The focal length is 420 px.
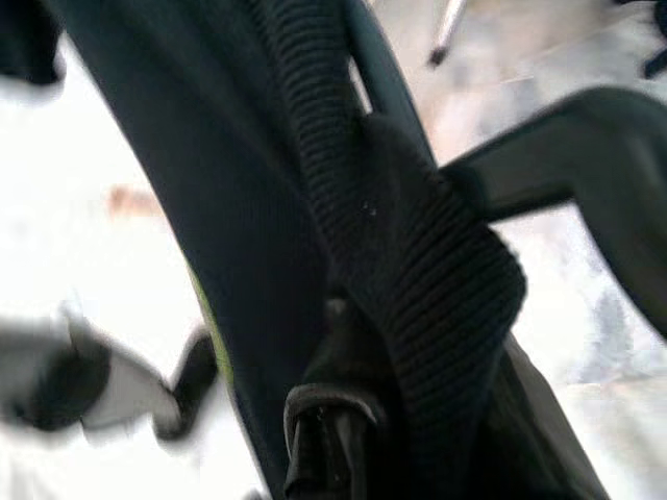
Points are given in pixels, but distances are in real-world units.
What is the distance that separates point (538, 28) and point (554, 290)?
53.5 cm

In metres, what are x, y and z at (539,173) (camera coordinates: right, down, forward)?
(0.033, -0.012, 0.068)

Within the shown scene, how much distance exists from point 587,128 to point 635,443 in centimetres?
76.5

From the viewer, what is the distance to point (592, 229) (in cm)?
6.3

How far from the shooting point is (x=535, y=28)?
84.4cm

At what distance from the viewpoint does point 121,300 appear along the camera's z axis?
77.1 centimetres

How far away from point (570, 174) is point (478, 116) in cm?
80.0

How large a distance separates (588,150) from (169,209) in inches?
3.32

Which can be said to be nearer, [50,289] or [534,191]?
[534,191]

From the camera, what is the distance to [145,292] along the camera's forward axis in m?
0.771

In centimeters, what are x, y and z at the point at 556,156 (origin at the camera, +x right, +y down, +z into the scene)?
(3.5, -1.5, 6.6)

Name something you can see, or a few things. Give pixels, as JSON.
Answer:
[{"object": "ribbed collar", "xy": [417, 260]}]

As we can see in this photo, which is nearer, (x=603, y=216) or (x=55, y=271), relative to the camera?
(x=603, y=216)

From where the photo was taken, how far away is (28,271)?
2.627 ft

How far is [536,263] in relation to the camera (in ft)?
2.307

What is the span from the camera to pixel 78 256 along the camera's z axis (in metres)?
0.802

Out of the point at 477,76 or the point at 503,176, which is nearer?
the point at 503,176

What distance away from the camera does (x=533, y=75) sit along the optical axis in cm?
81.5
